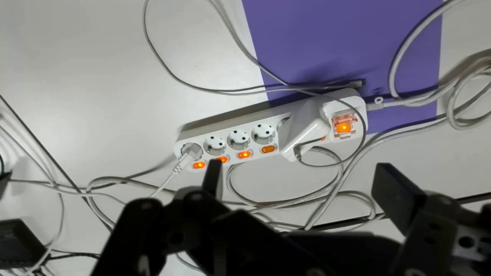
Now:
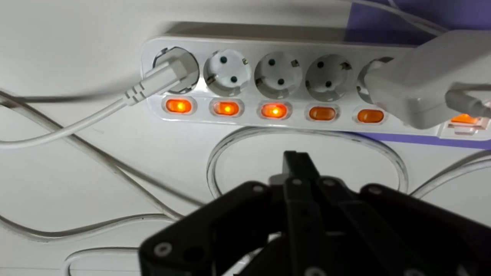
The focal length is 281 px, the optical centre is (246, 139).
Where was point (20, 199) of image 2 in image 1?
hidden
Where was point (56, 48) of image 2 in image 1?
[135, 151]
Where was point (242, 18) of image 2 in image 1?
[214, 112]
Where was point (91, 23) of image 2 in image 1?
[146, 136]
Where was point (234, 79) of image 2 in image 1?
[220, 144]
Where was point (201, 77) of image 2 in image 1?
[204, 150]
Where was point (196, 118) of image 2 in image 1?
hidden
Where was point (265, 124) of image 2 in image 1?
[242, 161]
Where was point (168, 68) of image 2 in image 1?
[188, 155]
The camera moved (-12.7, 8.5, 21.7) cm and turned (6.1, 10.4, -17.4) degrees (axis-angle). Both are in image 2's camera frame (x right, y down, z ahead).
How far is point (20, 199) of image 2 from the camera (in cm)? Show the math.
In image 1: hidden, so can't triangulate
Depth by eye ≈ 34.2 cm
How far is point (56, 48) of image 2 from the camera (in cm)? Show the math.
In image 1: (135, 151)
Lens distortion: small
Corrected for the turn = (135, 151) rotated by (-6.1, -10.4, 17.4) degrees = (68, 138)
Shift in y = 138 - 48 = 90 px
Pixels from centre = 138 - 139 = -1 px
Depth = (focal length * move down - pixels from centre * move ahead) / shift = (281 * 8.5 - (-1) * 21.7) / 90 = (2388.5 - (-21.7)) / 90 = 2410.2 / 90 = 26.8 cm
